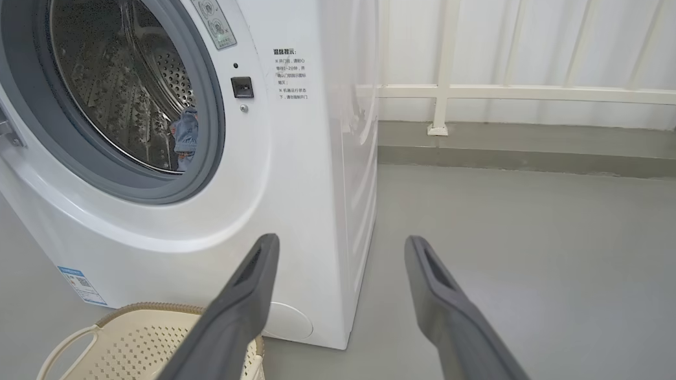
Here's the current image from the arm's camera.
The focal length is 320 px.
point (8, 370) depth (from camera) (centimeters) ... 54
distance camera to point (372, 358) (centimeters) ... 53
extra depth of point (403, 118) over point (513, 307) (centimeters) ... 59
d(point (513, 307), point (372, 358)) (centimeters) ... 29
